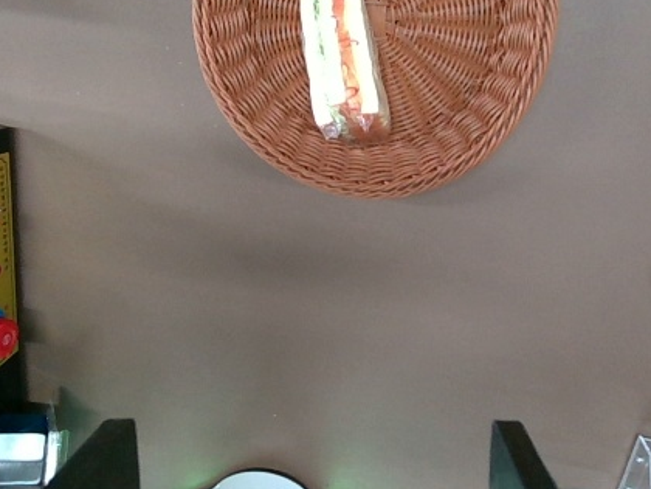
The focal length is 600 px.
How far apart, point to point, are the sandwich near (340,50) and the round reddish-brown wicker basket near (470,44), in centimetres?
13.2 cm
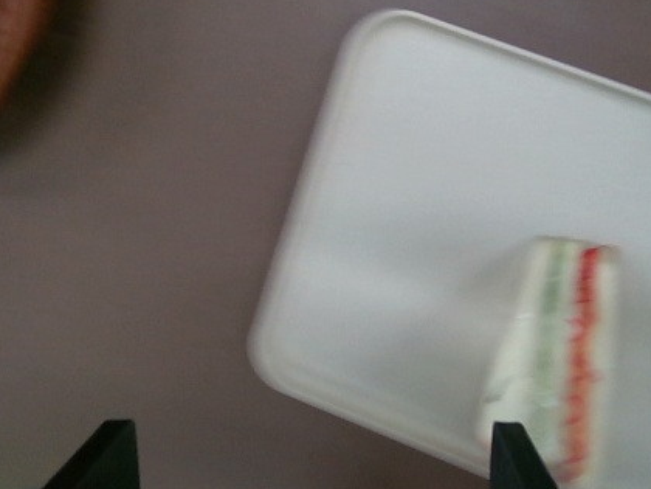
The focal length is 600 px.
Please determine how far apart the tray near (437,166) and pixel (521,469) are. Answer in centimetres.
26.8 cm
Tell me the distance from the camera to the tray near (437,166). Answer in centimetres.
37.2 cm
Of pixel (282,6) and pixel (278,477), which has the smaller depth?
pixel (282,6)
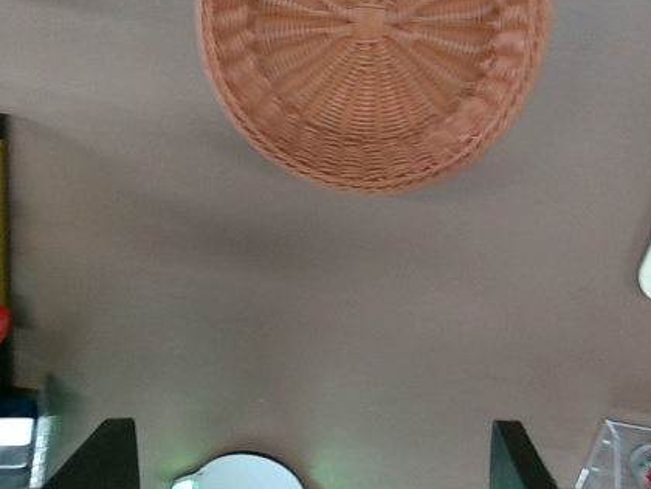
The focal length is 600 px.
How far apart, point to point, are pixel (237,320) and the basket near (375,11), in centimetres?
35.8 cm
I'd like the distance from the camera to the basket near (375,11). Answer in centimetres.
52.9 cm
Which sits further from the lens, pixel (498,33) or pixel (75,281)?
pixel (75,281)
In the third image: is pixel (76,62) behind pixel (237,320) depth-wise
no
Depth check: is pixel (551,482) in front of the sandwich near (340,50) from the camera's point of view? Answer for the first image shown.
yes
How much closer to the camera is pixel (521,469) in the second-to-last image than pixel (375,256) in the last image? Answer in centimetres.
51.2 cm
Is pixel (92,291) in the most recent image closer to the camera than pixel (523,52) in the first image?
no
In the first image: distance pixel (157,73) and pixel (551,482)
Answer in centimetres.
54.3 cm
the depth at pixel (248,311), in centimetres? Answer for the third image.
67.5 cm
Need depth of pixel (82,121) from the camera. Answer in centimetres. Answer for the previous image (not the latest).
42.7 cm
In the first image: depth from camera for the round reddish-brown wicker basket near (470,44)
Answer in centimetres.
51.0 cm
